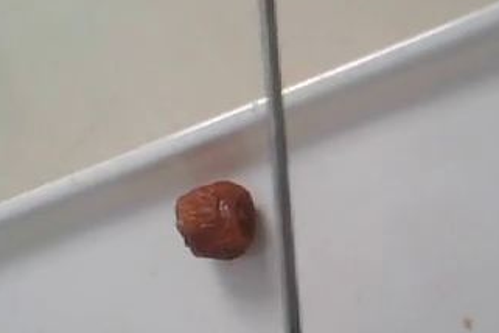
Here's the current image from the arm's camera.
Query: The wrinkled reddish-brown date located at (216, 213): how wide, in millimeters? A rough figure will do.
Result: 25 millimeters
